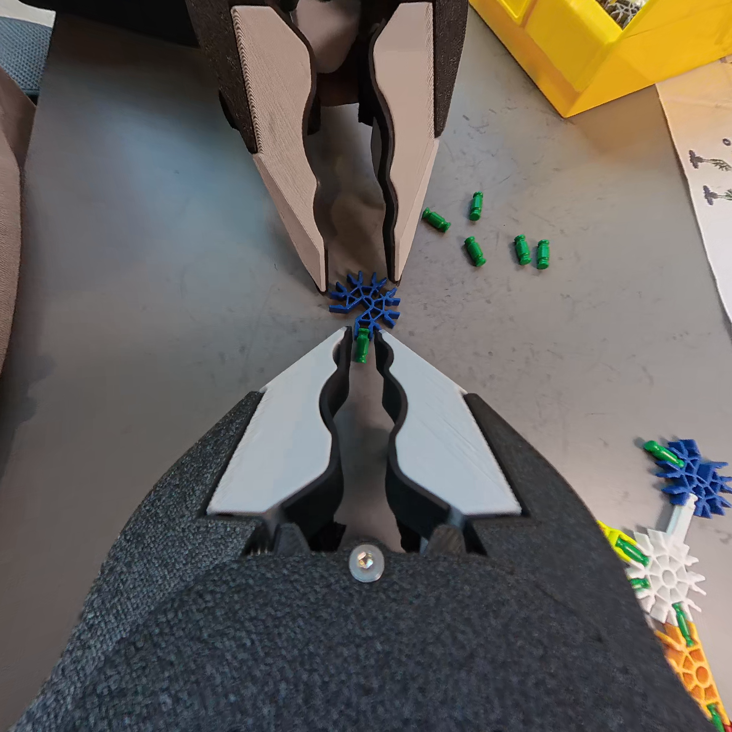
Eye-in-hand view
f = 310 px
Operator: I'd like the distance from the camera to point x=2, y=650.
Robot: 11.6 centimetres
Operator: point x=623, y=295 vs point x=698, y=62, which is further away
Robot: Point x=698, y=62
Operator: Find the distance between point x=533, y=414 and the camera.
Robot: 16.3 centimetres
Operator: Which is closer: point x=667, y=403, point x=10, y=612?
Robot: Point x=10, y=612
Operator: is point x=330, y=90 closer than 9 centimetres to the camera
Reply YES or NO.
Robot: NO
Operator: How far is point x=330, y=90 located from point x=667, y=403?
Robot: 24.5 centimetres
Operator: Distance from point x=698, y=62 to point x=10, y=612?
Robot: 53.0 centimetres
